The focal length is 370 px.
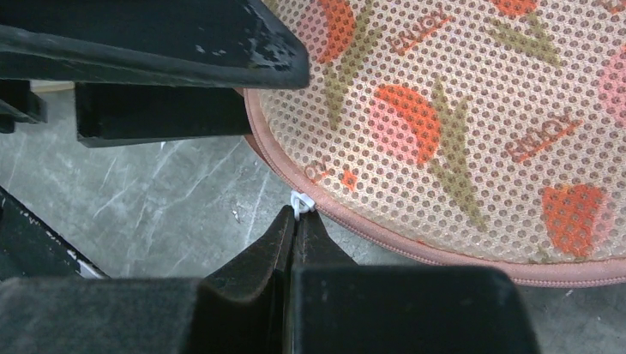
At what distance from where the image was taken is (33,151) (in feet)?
0.967

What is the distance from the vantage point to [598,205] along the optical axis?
10.8cm

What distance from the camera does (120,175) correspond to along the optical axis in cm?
25.5

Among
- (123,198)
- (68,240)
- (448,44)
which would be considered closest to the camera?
(448,44)

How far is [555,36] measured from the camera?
0.114 metres

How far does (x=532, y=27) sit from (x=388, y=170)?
6.5 cm

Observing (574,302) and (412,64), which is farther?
(574,302)

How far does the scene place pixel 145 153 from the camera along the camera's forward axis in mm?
245

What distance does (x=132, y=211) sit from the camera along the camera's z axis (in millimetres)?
251

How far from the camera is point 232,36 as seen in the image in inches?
3.79

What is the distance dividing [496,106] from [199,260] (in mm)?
184

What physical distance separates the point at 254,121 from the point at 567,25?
0.349 feet

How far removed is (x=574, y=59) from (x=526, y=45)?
14 mm

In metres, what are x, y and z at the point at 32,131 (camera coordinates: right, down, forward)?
(-0.224, -0.036, 0.295)

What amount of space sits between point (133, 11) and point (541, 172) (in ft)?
0.400

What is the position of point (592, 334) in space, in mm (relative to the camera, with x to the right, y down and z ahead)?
(112, 63, 148)

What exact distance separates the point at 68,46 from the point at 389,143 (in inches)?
3.59

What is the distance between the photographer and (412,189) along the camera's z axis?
0.121 metres

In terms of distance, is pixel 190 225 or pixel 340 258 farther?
pixel 190 225

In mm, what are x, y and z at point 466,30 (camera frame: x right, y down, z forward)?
(51, -49, 122)

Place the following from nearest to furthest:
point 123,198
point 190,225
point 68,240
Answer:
point 190,225 < point 123,198 < point 68,240

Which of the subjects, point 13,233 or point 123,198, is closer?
point 123,198

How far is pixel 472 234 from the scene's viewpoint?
11.6 centimetres
